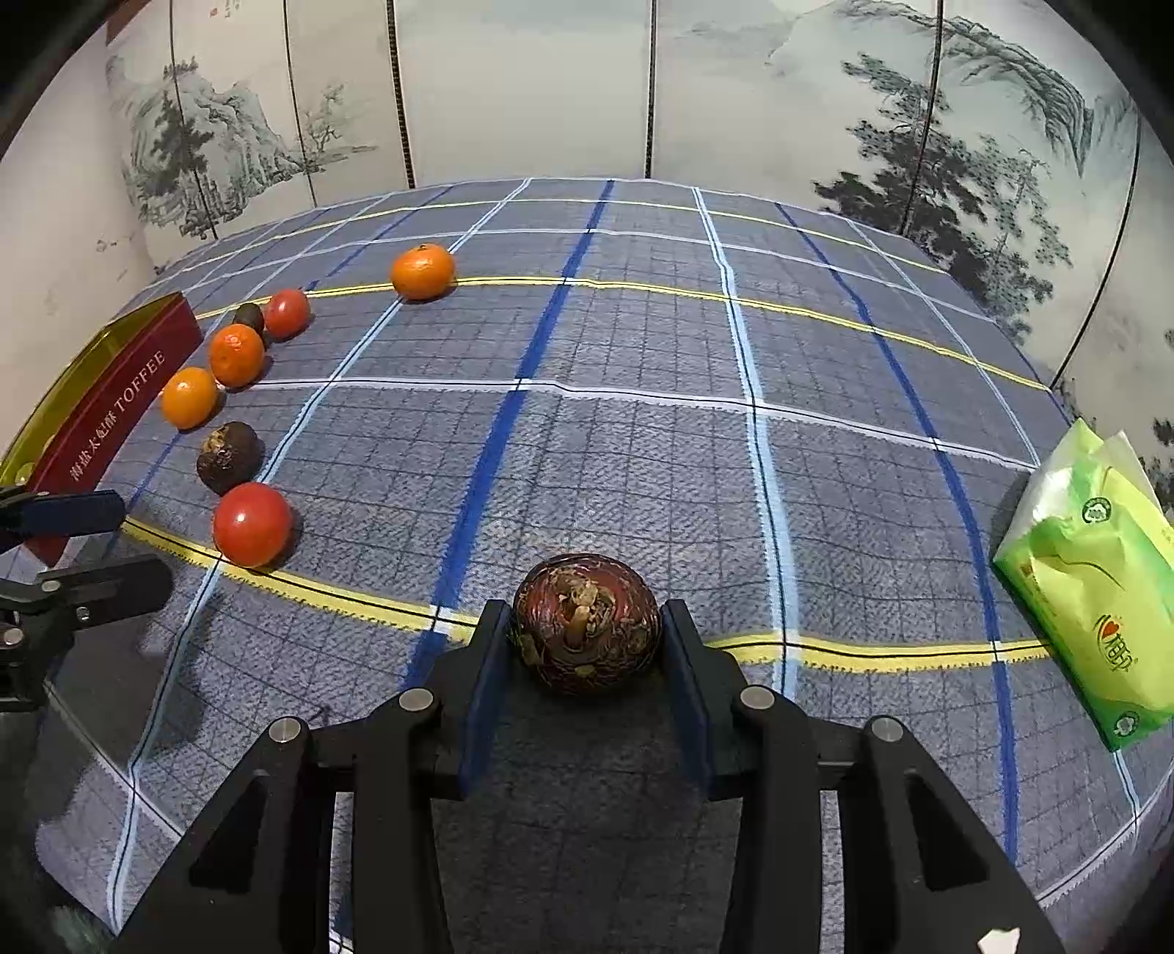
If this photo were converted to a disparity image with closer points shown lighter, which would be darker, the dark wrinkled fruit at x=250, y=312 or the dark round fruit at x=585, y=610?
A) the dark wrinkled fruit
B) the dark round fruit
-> A)
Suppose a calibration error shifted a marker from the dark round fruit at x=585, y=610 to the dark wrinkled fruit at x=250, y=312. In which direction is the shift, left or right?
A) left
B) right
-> A)
